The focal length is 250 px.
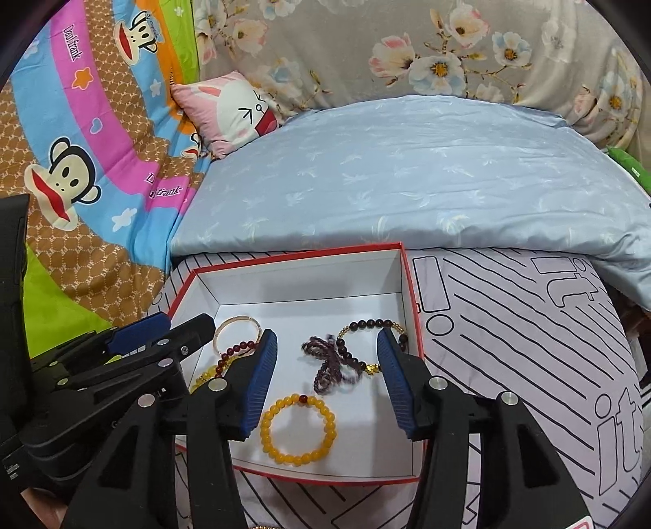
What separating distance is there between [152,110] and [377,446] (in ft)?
2.906

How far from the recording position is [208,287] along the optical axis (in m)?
0.278

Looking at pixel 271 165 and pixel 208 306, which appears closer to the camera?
pixel 208 306

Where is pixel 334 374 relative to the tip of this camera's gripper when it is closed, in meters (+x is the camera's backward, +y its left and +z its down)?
(-0.072, -0.005, 0.048)

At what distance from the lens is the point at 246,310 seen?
282 mm

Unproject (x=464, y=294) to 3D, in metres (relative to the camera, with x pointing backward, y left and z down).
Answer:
(-0.228, -0.138, 0.021)

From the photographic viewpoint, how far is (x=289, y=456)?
15.6 centimetres

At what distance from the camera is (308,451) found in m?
0.160

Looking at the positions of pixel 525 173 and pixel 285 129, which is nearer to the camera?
pixel 525 173

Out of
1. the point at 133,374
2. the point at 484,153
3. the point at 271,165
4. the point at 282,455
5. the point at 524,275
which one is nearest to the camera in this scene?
the point at 133,374

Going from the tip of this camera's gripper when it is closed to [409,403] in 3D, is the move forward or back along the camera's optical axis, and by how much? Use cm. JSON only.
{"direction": "back", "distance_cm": 5.9}

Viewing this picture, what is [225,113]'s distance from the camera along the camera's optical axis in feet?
2.213

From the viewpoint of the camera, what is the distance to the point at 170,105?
57.4cm

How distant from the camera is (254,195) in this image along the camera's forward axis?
423 millimetres

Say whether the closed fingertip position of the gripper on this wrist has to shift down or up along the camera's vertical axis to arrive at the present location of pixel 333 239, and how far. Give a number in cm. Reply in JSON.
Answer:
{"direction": "up", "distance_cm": 7.8}

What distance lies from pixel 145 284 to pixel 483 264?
0.516 meters

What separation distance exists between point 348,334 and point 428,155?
1.209 ft

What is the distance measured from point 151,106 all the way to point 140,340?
2.419ft

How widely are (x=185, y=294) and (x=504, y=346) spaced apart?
1.054 ft

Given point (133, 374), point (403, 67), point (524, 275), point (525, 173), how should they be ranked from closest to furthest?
1. point (133, 374)
2. point (524, 275)
3. point (525, 173)
4. point (403, 67)

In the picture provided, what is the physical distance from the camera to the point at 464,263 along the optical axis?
0.254 metres

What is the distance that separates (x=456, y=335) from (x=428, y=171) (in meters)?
0.277

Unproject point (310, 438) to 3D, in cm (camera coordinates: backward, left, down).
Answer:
(-16.7, 1.3, 13.0)

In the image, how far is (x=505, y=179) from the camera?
1.013 feet

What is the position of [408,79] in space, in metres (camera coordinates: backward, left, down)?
(-0.700, -0.305, -0.724)

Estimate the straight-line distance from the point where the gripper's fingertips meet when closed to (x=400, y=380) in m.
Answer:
0.053

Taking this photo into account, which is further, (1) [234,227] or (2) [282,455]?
(1) [234,227]
